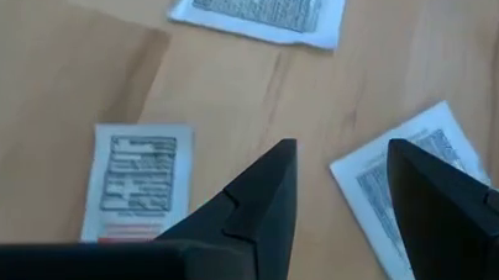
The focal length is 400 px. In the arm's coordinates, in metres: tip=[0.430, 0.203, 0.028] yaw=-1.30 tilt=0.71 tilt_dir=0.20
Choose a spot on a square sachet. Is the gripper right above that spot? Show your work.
Square sachet: pixel (374, 186)
Going straight down, the gripper lands at: (334, 171)
Gap right in the image ≈ 0.014 m
Gap up in the image ≈ -0.005 m
Image right, in the arm's axes = (cos(yaw), sin(yaw)) = (cos(-1.30), sin(-1.30)) = (0.267, -0.964)
Image up, in the arm's axes = (-sin(yaw), cos(yaw)) = (0.964, 0.267)
Move = gap right * image right + gap up * image up = 0.014 * (0.267, -0.964) + (-0.005) * (0.964, 0.267) = (-0.001, -0.015) m
Goal = tip + move = (0.430, 0.203) + (-0.001, -0.015) = (0.429, 0.188) m
Length of the move = sqrt((-0.001)^2 + (-0.015)^2) = 0.015 m
Lined up (within 0.02 m)? 0.015 < 0.02, so yes
